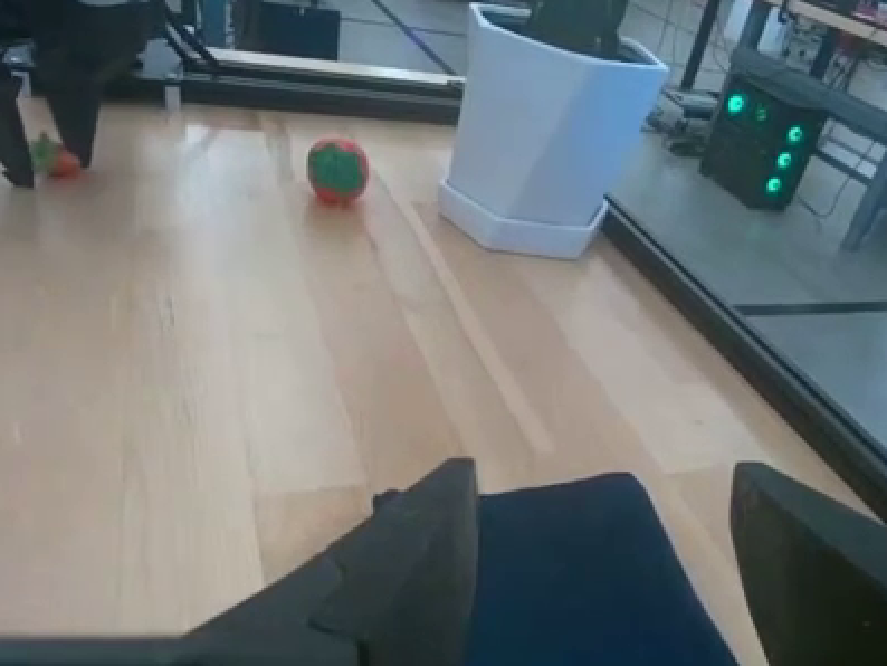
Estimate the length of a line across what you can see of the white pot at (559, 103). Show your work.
Real size ≈ 13.6 cm
Edges: (510, 249), (565, 51)
Size in the image = sqrt((565 - 510)^2 + (249 - 51)^2) = 205 px
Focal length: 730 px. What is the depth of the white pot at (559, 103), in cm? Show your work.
Depth = focal length * real size / size in the image = 730 * 13.6 / 205 = 48.4 cm
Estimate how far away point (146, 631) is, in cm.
23.5
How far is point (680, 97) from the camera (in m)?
3.65
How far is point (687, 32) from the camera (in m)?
3.83
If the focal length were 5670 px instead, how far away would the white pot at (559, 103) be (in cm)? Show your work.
Depth = focal length * real size / size in the image = 5670 * 13.6 / 205 = 376.2 cm
